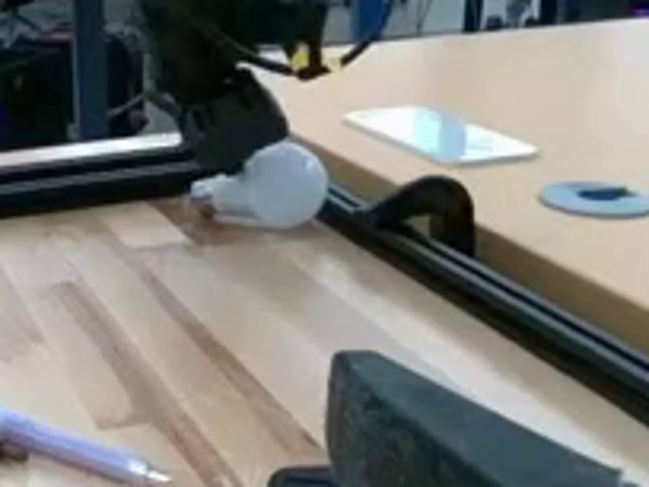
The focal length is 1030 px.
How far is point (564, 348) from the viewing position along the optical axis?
1.811 ft

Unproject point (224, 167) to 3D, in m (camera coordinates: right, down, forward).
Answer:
(-0.065, -0.048, 0.655)

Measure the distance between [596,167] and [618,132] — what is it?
114 mm

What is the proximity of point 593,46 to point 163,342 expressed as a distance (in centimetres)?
98.0

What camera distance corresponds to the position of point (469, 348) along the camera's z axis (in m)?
0.566

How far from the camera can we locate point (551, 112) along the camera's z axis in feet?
3.398

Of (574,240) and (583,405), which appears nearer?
(583,405)

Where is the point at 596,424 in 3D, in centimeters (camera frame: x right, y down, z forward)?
(11.4, 8.0, 49.5)

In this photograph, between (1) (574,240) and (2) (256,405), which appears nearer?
(2) (256,405)

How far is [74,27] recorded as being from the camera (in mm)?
2750

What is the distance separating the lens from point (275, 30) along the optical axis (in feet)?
2.118

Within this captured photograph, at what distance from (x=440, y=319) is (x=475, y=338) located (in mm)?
28

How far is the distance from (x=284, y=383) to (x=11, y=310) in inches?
7.06

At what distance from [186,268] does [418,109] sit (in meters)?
0.430

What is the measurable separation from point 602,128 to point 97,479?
26.67 inches

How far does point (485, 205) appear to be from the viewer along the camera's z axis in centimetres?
76.8

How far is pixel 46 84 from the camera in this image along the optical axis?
2825 mm

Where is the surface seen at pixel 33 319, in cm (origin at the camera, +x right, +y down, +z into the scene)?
(-16.6, 4.4, 57.5)

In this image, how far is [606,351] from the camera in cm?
53.5

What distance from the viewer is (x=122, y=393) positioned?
497mm
